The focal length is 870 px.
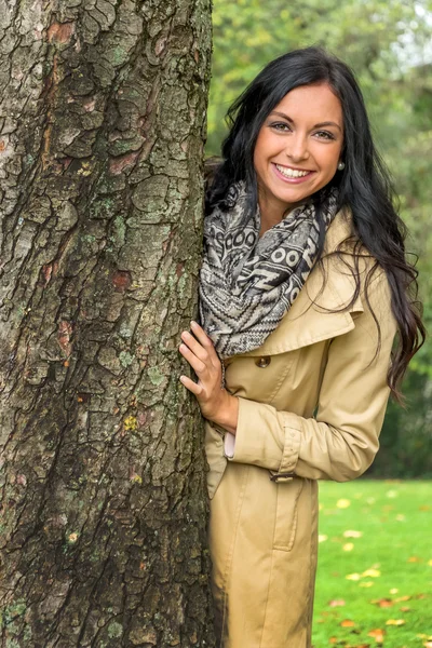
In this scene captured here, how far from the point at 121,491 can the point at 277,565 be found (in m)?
0.61

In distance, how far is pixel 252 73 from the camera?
11.8 meters

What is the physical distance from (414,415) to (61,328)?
11.4 meters

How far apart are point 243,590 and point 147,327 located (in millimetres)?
879

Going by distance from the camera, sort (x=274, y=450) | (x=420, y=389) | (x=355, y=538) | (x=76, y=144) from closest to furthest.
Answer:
(x=76, y=144), (x=274, y=450), (x=355, y=538), (x=420, y=389)

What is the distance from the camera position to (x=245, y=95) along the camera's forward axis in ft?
9.57

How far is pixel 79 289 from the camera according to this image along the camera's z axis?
2.22 meters

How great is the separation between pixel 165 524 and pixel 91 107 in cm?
111

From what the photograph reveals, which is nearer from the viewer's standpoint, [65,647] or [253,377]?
[65,647]

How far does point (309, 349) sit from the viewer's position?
2.66 meters

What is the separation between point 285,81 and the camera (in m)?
2.76

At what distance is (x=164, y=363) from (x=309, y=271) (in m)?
0.57

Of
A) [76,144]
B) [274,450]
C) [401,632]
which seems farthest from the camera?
[401,632]

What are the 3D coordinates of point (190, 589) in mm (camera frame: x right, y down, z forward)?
(-70, 736, 2420)

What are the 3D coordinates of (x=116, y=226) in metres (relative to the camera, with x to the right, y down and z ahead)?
(-0.26, -0.25, 2.25)

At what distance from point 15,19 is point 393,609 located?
3.52 m

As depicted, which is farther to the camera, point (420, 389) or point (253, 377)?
point (420, 389)

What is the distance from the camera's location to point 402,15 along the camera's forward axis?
1197 cm

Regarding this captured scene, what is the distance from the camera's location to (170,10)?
2.22 m

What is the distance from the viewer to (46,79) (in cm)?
213

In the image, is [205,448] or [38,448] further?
[205,448]

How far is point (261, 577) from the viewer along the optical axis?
2602mm

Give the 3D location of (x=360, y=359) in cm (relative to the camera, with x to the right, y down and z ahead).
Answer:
(44, 11, 263)
